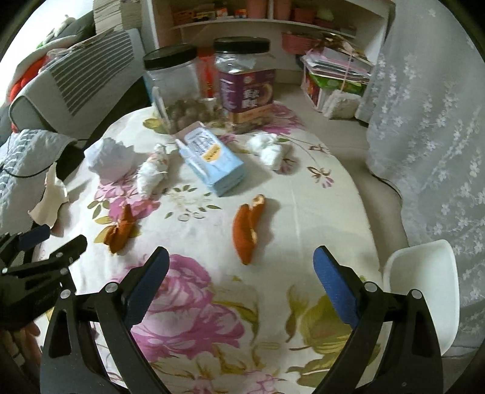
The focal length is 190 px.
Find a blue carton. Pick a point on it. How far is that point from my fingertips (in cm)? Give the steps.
Where the fingertips would meet: pixel (244, 249), depth ≈ 12.9 cm
Blue carton: pixel (212, 161), depth ≈ 24.9 cm
Ahead = object depth − fingertip depth = 24.9 − 12.9 = 12.0 cm
Right of the fingertips ≈ -4.1 cm
Down from the fingertips ≈ -8.5 cm
Total distance = √(ahead² + right² + down²) = √(12.0² + (-4.1)² + (-8.5)²) = 15.3 cm
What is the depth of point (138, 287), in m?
0.07
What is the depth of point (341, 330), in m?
0.15
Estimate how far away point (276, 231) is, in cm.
22.5
